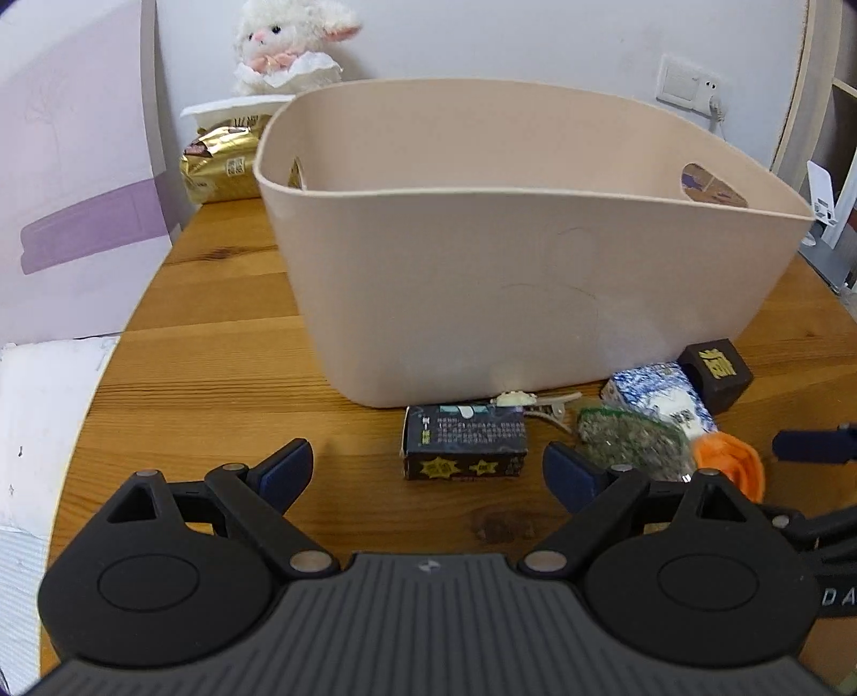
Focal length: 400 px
Measured end to end, the small box at (474,440) is approximately 50 mm.
The real-world distance between the beige plastic basket at (474,237) and the white plush lamb at (281,39) is approximately 424 mm.
The small box at (474,440) is approximately 31 mm in width.
Comparing the white plush lamb with the beige plastic basket, the object at greater depth is the white plush lamb.
